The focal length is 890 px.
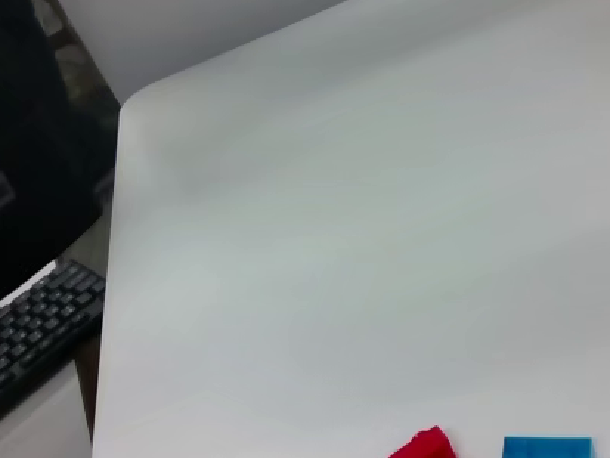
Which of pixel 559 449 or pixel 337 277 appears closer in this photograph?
pixel 559 449

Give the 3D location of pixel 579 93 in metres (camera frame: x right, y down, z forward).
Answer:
(0.152, -0.075, 0.497)

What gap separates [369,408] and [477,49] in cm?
28.0

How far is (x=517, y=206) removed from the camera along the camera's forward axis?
44.8cm

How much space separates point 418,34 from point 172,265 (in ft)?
0.78

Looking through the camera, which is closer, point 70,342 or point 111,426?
point 111,426

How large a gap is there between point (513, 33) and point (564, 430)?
0.31 m

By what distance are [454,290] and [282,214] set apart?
0.13m

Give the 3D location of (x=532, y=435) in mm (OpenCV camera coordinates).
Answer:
(88, 80, 345)

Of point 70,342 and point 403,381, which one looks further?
point 70,342

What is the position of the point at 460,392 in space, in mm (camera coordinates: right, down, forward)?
(65, 68, 373)

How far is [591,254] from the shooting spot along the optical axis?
1.323ft

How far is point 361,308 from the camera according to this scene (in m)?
0.43

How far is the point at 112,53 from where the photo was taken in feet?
2.49

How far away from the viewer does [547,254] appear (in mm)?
414

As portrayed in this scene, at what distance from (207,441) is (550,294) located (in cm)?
16.8

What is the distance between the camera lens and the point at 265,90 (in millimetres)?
641

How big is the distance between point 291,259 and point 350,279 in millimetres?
44

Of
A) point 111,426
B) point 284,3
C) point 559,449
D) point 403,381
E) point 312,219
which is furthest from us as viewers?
point 284,3

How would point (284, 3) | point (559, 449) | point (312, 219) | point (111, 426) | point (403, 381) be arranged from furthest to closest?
1. point (284, 3)
2. point (312, 219)
3. point (111, 426)
4. point (403, 381)
5. point (559, 449)

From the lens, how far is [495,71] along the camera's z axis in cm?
54.6

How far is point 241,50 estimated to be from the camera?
2.324 ft

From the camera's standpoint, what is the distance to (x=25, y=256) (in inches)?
30.85
